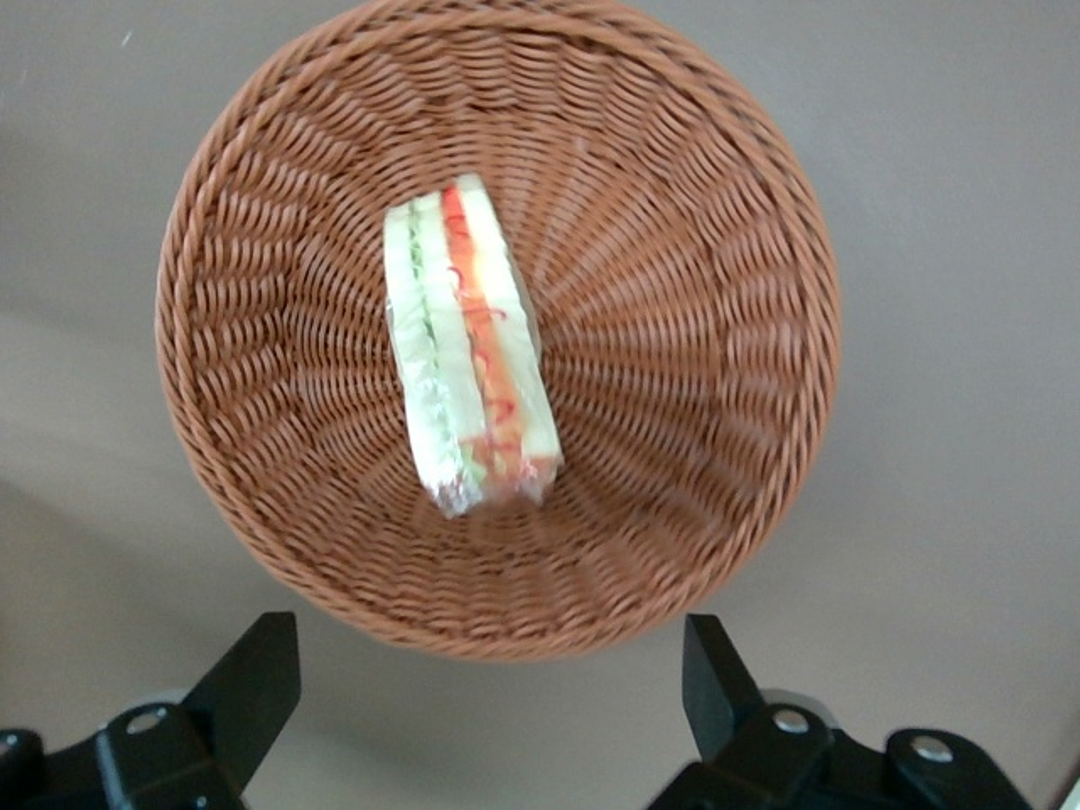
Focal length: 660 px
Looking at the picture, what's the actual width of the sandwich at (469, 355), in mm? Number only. 52
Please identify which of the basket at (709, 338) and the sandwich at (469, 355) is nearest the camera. sandwich
